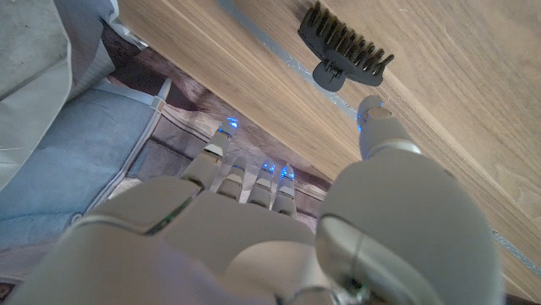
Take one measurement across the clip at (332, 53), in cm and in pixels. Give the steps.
Real size ~ 10.8 cm
Edges: (299, 29), (377, 86)
Size in the image = sqrt((377 - 299)**2 + (86 - 29)**2) = 97 px
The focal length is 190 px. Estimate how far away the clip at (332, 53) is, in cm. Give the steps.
Depth = focal length * real size / size in the image = 190 * 10.8 / 97 = 21.2 cm
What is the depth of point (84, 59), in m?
0.334
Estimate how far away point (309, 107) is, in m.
0.363
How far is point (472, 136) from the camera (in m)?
0.253
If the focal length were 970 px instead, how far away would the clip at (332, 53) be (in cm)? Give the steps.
Depth = focal length * real size / size in the image = 970 * 10.8 / 97 = 108.0 cm
